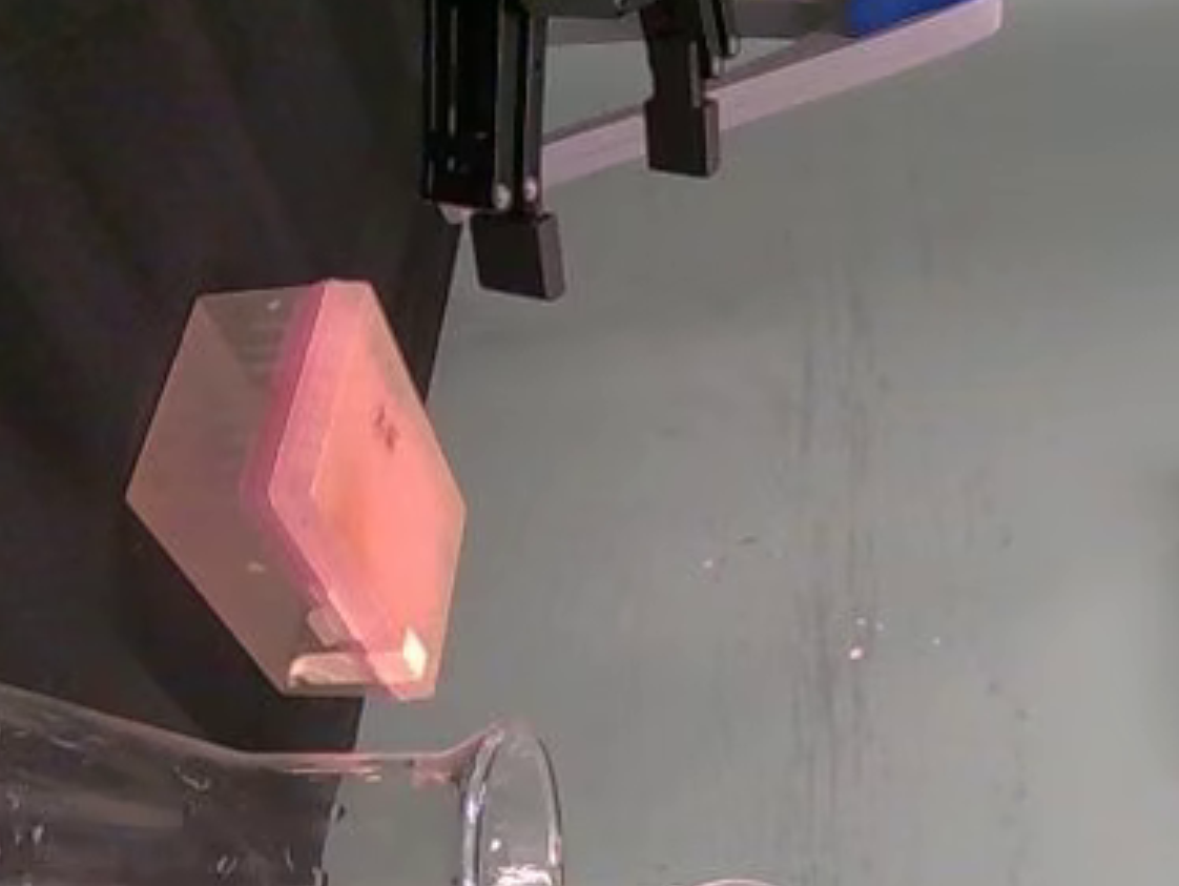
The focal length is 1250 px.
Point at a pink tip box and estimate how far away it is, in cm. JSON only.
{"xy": [297, 490], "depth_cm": 33.5}
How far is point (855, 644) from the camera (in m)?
0.869
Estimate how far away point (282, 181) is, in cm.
42.8
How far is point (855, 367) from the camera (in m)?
0.993
